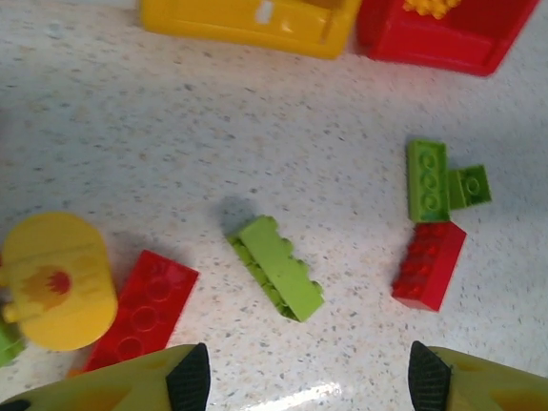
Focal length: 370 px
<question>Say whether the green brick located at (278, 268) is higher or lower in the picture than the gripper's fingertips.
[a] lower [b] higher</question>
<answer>[b] higher</answer>
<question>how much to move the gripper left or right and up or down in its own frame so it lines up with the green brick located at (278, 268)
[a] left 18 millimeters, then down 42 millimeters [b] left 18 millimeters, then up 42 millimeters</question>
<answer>[a] left 18 millimeters, then down 42 millimeters</answer>
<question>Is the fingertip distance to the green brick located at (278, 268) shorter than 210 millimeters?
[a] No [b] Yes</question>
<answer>[b] Yes</answer>
